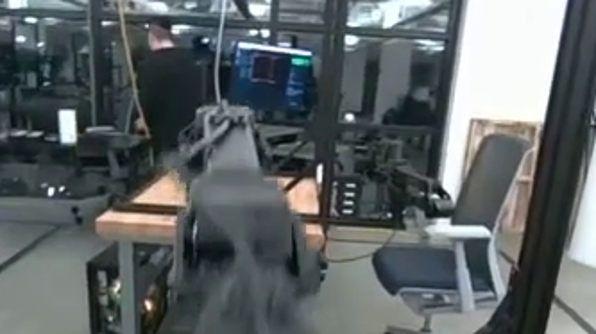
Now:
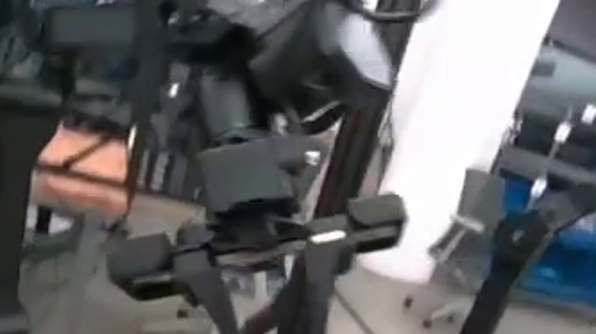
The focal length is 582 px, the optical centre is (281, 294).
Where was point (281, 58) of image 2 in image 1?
moved
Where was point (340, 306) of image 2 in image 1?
[561, 310]
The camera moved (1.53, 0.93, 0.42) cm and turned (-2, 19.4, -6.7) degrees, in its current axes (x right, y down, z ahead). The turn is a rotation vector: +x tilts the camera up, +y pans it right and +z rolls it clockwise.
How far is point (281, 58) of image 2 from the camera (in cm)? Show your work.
In image 1: it moved, so can't triangulate
Depth ≈ 39.3 cm
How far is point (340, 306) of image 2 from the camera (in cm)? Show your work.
In image 1: (561, 310)
Lens distortion: small
Without the rotation = (561, 310) rotated by (2, -19.4, 6.7) degrees = (343, 308)
Disparity in x = 343 - 340 = 3 px, too small to triangulate
Depth ≈ 437.7 cm
